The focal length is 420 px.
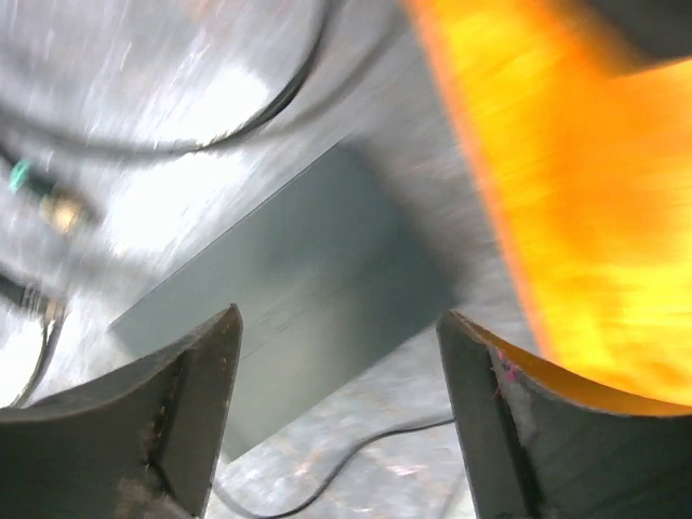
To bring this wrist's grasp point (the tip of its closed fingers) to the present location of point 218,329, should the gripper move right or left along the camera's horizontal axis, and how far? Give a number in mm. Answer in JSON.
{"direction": "left", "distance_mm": 35}

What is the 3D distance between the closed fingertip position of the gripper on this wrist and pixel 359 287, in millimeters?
67

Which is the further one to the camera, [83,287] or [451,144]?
[83,287]

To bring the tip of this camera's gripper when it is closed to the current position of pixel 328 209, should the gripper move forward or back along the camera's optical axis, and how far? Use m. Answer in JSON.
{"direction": "forward", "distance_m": 0.057}

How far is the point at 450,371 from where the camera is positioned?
13.8 cm

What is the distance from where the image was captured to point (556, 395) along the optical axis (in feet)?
0.245

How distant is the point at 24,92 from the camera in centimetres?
22.3

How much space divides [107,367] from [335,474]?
0.511 ft

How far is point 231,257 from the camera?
0.213m

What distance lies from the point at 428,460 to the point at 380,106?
211 millimetres

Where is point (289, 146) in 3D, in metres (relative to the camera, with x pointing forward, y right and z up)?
(0.225, -0.029, 0.061)

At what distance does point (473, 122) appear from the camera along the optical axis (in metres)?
0.218

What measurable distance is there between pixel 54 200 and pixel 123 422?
21.5cm

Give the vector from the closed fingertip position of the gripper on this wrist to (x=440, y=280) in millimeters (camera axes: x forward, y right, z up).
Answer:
(64, 51, 11)

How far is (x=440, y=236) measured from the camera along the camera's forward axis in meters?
0.233

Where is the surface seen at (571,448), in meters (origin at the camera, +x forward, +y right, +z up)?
(0.064, 0.035, -0.029)

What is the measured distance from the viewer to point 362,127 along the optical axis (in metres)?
0.222

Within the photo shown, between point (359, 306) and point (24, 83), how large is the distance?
21.3cm

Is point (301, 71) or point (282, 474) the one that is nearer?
point (301, 71)

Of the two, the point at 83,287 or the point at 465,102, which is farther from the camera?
the point at 83,287

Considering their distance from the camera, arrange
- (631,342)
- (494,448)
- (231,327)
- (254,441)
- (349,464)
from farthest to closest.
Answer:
(349,464)
(254,441)
(631,342)
(231,327)
(494,448)

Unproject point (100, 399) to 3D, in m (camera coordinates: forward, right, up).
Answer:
(0.074, -0.043, -0.024)

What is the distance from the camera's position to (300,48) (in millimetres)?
215

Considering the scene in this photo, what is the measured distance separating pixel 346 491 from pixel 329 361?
10.4 centimetres

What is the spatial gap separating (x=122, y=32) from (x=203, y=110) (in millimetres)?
56

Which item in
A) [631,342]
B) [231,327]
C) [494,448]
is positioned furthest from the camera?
[631,342]

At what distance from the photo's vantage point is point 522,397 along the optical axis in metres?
0.082
